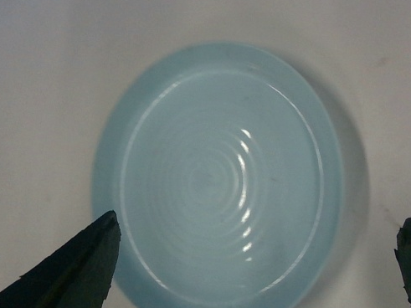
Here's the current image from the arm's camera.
**Question:** At what distance from the camera does the blue tray at (222, 183) appear? I need it in mm.
**Answer:** 223 millimetres

**Question:** Estimate how far from the lens pixel (88, 210) is. I need it in mm.
**Answer:** 283 millimetres

**Question:** what is distance of pixel (266, 192) to the camera
I need it in mm.
**Answer:** 206 millimetres

